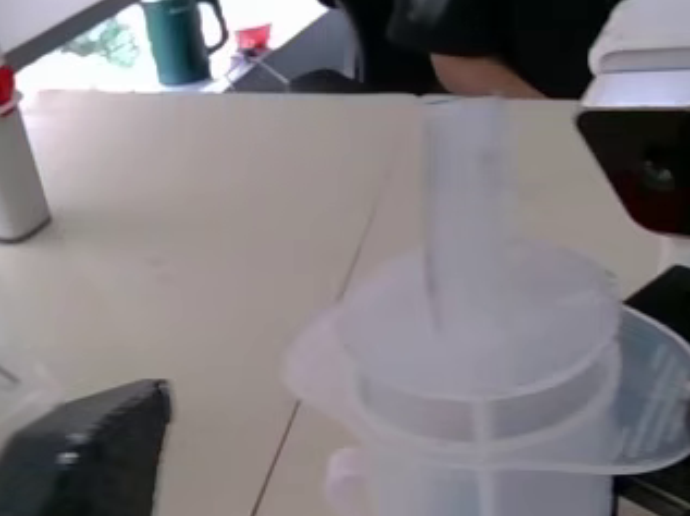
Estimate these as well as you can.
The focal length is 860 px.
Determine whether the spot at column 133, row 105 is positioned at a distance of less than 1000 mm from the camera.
yes
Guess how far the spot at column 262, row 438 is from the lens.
Somewhere near 417 mm.
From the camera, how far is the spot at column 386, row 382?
It's 113 mm away.
